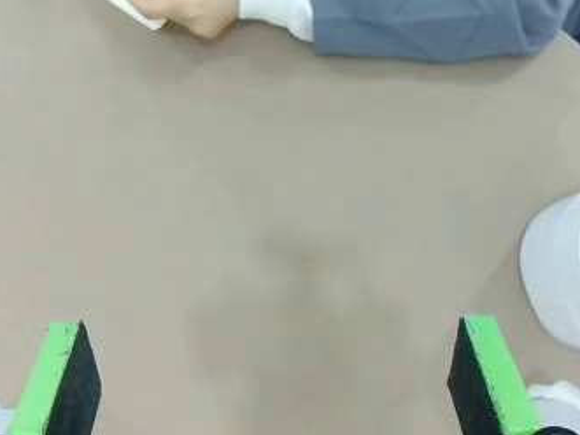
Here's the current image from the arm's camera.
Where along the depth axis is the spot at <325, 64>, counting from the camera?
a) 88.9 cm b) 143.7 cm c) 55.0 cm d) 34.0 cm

c)

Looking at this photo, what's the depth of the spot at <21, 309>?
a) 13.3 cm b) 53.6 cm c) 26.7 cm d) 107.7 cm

b)

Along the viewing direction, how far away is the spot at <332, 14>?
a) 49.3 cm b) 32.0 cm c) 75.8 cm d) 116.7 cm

a)

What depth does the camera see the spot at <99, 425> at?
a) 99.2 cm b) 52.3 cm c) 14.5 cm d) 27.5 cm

b)

